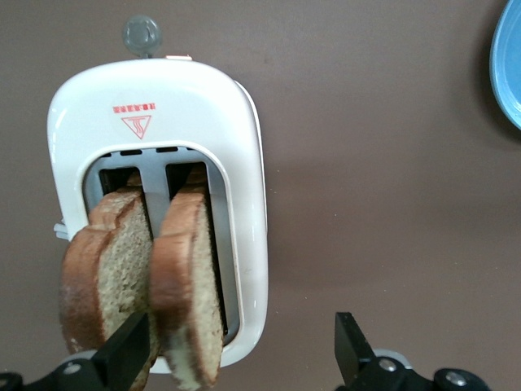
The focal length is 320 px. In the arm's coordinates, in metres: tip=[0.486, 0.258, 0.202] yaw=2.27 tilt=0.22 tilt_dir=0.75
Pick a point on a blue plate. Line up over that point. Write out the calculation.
Blue plate: pixel (505, 56)
Where the gripper would land: (246, 269)
Gap right in the picture ≈ 0.265 m
Gap up in the picture ≈ 0.146 m
Picture right, in the arm's axes = (cos(yaw), sin(yaw)) = (cos(2.27), sin(2.27)) = (-0.644, 0.765)
Picture up, in the arm's axes = (-sin(yaw), cos(yaw)) = (-0.765, -0.644)
Move = gap right × picture right + gap up × picture up = 0.265 × (-0.644, 0.765) + 0.146 × (-0.765, -0.644) = (-0.282, 0.109) m
New position = tip + move = (0.486, 0.258) + (-0.282, 0.109) = (0.204, 0.367) m
Length of the move = √((-0.282)² + 0.109²) = 0.302 m
Lined up to begin with (within 0.02 m)? 0.302 ≥ 0.02, so no
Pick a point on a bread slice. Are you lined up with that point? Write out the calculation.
Bread slice: pixel (106, 260)
Where the gripper would land: (246, 269)
Gap right in the picture ≈ -0.064 m
Gap up in the picture ≈ 0.037 m
Picture right, in the arm's axes = (cos(yaw), sin(yaw)) = (cos(2.27), sin(2.27)) = (-0.644, 0.765)
Picture up, in the arm's axes = (-sin(yaw), cos(yaw)) = (-0.765, -0.644)
Move = gap right × picture right + gap up × picture up = -0.064 × (-0.644, 0.765) + 0.037 × (-0.765, -0.644) = (0.013, -0.073) m
New position = tip + move = (0.486, 0.258) + (0.013, -0.073) = (0.499, 0.185) m
Length of the move = √(0.013² + (-0.073)²) = 0.074 m
Lined up (within 0.02 m)? 0.074 ≥ 0.02, so no
